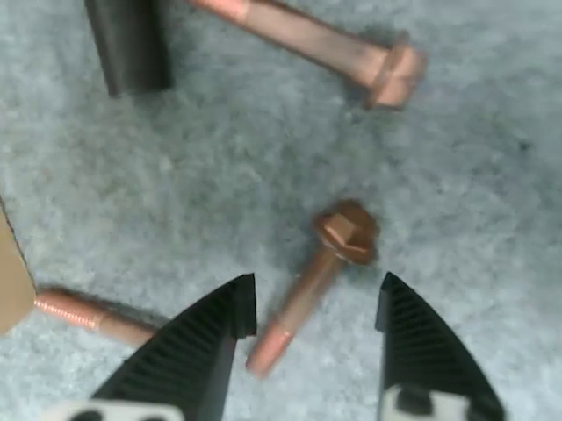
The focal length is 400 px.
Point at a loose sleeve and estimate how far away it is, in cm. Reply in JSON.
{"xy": [127, 45], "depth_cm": 10.3}
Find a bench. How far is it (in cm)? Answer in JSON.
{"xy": [492, 175], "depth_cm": 11.3}
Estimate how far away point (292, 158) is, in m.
0.122
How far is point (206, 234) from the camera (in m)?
0.137
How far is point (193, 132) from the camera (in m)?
0.125
